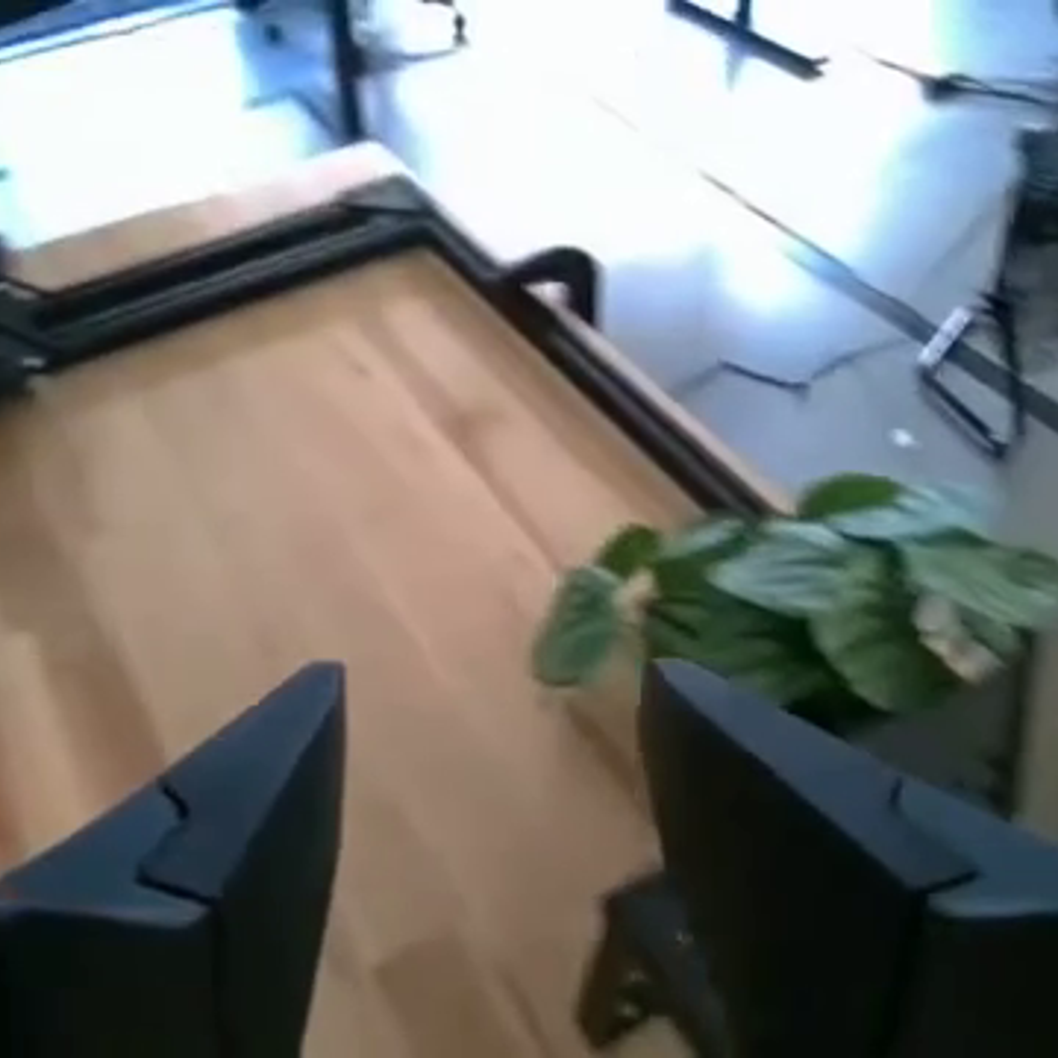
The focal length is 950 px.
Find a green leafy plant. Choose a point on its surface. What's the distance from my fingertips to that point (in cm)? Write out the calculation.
Where the fingertips would meet: at (510, 689), depth ≈ 10.9 cm
Green leafy plant: at (833, 601), depth ≈ 33.1 cm
Ahead = object depth - fingertip depth = 33.1 - 10.9 = 22.2 cm
Right of the fingertips ≈ 13.4 cm
Down from the fingertips ≈ 0.7 cm
Straight-line distance = sqrt(ahead^2 + right^2 + down^2) = sqrt(22.2^2 + 13.4^2 + 0.7^2) = 25.9 cm
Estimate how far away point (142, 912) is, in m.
0.054
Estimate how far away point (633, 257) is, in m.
2.242
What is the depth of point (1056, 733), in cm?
28.2
